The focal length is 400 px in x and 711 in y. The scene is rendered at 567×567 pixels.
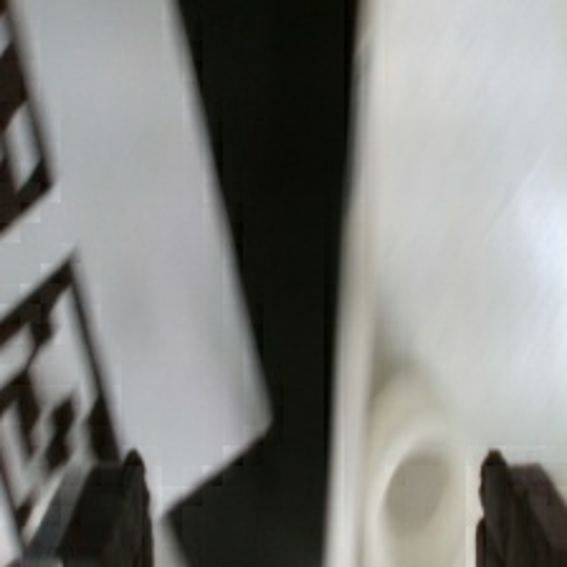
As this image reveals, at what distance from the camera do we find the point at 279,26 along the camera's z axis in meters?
0.132

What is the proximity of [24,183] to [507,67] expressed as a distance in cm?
16.5

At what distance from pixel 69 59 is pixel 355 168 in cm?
10.0

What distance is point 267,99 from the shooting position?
135 mm

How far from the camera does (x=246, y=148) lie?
0.136m

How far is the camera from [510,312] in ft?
0.439

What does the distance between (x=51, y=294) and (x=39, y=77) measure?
43 mm

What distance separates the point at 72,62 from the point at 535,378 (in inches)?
6.62

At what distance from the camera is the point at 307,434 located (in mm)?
141

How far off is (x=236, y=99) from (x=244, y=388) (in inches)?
2.22

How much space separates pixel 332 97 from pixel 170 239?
6.2 centimetres

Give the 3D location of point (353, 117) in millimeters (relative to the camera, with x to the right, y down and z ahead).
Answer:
(22, -30, 133)

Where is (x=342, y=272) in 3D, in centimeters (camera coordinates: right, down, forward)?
(1.9, -0.1, 13.7)

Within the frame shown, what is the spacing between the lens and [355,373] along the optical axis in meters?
0.138

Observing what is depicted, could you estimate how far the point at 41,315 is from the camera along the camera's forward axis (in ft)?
0.473

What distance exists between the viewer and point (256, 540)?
14.5 cm

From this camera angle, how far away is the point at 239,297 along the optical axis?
0.458 feet

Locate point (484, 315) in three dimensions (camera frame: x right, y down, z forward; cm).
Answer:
(6.6, 0.7, 13.4)
